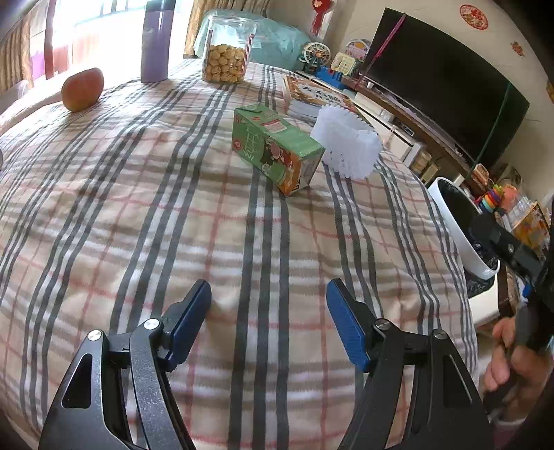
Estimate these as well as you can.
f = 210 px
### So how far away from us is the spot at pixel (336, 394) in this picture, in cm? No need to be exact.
Its depth is about 10 cm.

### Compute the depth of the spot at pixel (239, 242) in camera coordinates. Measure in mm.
I'd say 149 mm.

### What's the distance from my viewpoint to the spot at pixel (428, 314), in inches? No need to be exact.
6 in.

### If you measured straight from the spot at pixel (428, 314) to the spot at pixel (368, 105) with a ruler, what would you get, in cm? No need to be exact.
My estimate is 154 cm.

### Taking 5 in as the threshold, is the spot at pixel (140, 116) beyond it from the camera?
yes

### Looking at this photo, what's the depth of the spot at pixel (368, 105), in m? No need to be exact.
Depth: 1.21 m.

